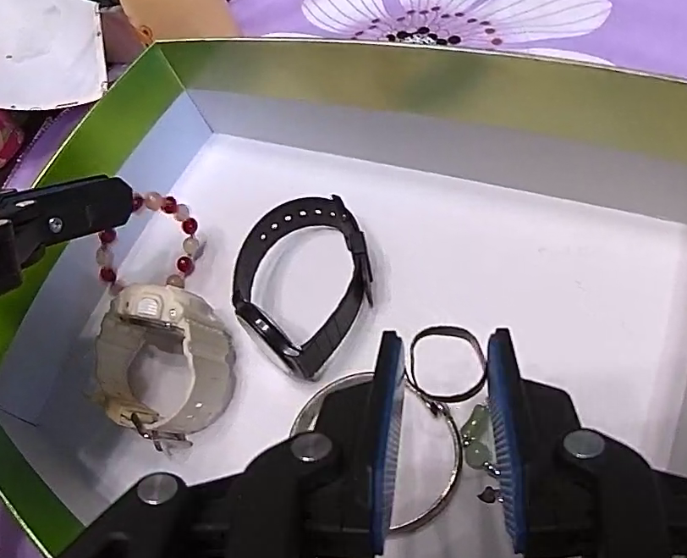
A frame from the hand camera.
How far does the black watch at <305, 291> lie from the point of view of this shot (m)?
0.222

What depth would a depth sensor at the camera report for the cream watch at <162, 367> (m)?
0.228

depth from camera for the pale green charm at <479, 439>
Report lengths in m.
0.165

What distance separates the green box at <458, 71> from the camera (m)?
0.168

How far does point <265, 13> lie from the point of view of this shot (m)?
0.367

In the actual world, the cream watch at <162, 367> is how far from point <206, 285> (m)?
0.044

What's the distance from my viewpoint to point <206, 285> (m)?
0.243

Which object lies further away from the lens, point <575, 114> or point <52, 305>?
point <52, 305>

